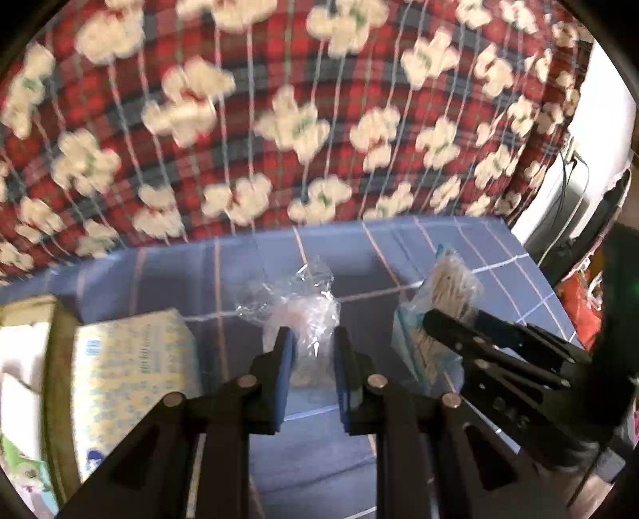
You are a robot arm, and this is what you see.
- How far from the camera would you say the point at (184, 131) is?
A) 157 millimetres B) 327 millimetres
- A
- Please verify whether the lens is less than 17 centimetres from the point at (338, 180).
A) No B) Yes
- A
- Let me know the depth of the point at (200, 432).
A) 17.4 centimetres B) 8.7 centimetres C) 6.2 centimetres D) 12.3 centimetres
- C
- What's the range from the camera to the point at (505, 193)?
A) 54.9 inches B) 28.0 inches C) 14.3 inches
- C
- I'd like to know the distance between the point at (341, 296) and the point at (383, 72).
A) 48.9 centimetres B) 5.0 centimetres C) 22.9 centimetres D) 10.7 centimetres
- C
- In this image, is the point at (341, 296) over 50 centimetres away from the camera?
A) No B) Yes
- A
